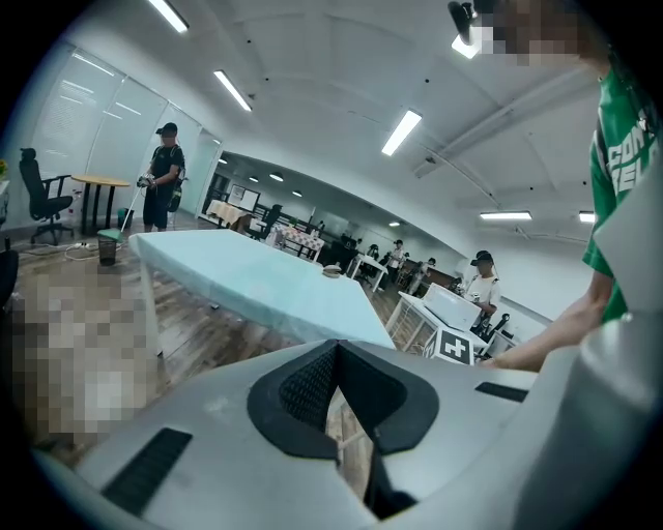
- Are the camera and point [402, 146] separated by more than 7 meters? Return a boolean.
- False
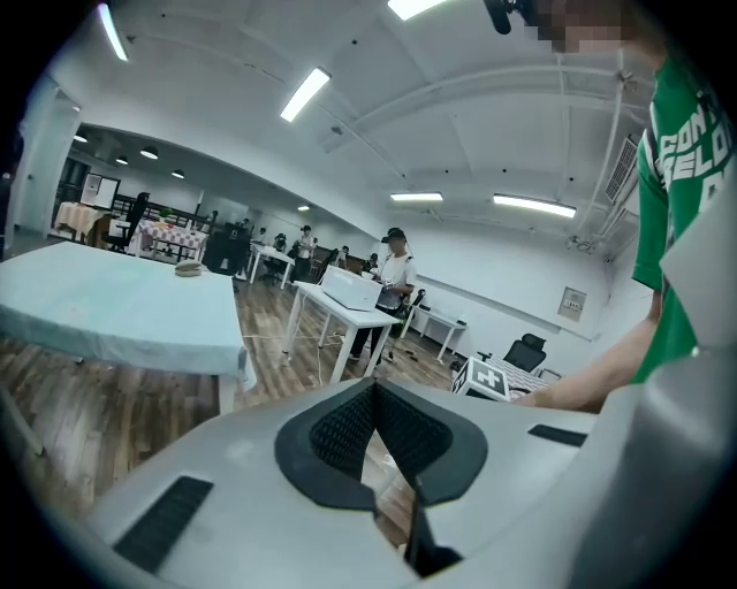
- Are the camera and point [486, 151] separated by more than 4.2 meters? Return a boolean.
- False
